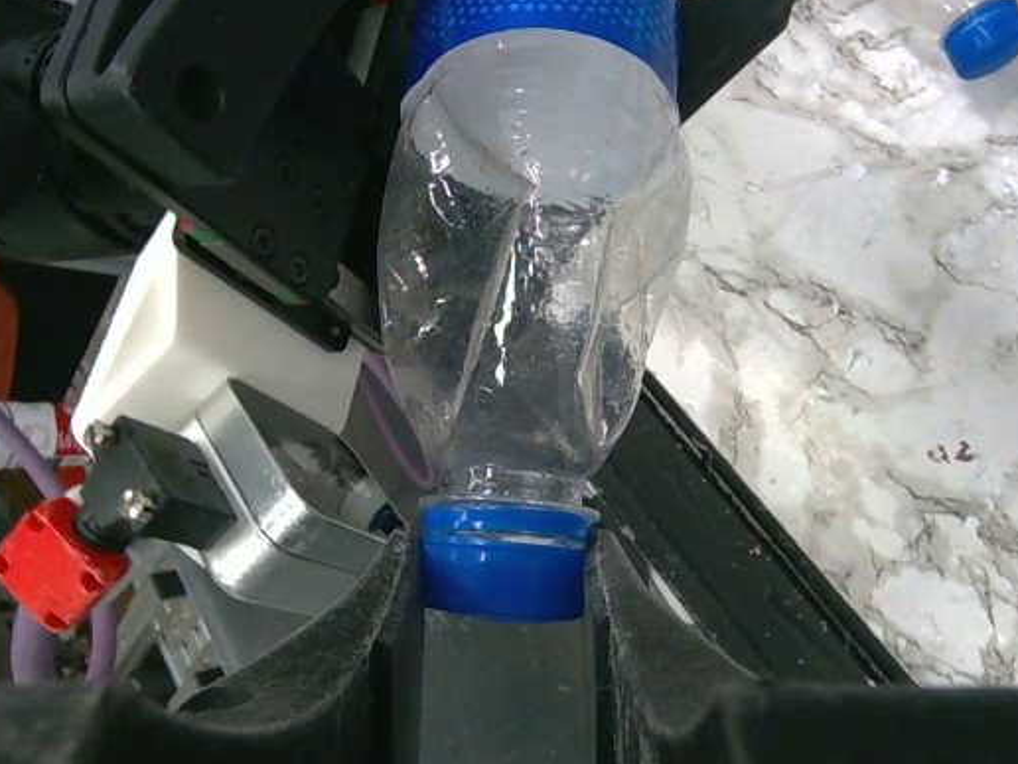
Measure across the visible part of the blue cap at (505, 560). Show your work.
True size: about 1.9 cm
Edges: (500, 618), (510, 506)
Size in the image = sqrt((510 - 500)^2 + (618 - 506)^2) = 112 px
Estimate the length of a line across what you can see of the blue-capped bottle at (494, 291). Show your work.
True size: about 5.3 cm
Edges: (381, 291), (669, 291)
Size in the image = 669 - 381 = 288 px
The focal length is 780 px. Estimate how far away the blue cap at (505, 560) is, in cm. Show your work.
Depth = focal length * true size / size in the image = 780 * 1.9 / 112 = 13.2 cm
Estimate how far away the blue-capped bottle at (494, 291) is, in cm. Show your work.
Depth = focal length * true size / size in the image = 780 * 5.3 / 288 = 14.4 cm
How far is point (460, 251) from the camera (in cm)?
13.5
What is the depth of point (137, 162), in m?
0.12
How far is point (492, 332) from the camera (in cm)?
13.4
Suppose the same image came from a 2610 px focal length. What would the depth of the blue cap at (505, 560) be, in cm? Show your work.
Depth = focal length * true size / size in the image = 2610 * 1.9 / 112 = 44.3 cm
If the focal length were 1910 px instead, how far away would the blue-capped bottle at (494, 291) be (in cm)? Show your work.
Depth = focal length * true size / size in the image = 1910 * 5.3 / 288 = 35.1 cm
